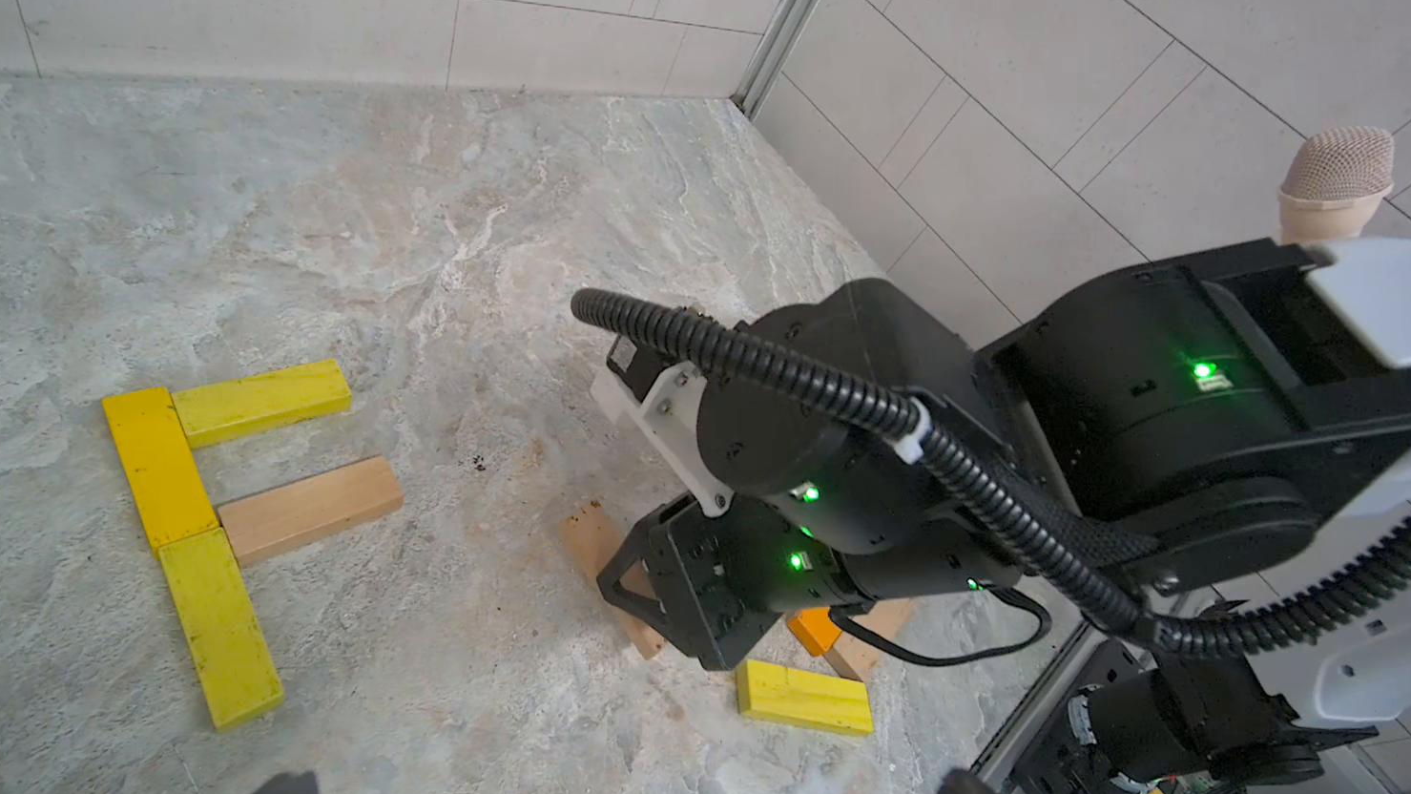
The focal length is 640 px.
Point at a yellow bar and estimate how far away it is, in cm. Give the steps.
Location: (176, 510)
Edges: (131, 392), (186, 537)
Size in the image = √((186 − 131)² + (537 − 392)²) = 155 px
Actual size ≈ 8.2 cm
Distance from the camera = focal length × actual size / size in the image = 640 × 8.2 / 155 = 33.9 cm
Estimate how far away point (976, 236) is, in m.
0.752
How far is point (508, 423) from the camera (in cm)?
42.4
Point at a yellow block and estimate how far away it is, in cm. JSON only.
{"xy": [245, 407], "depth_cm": 35.3}
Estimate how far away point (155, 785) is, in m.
0.261
